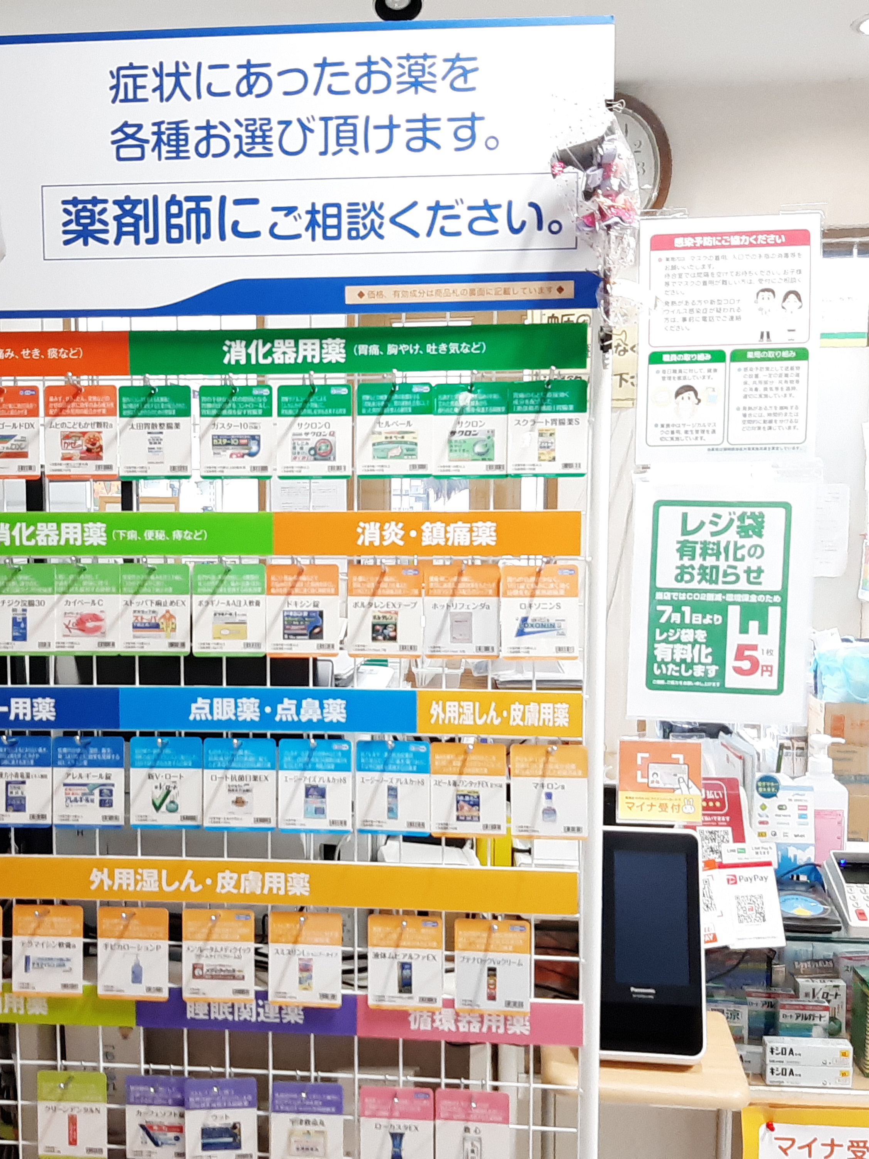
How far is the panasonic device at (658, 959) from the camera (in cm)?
144.2
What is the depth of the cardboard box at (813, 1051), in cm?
148.0
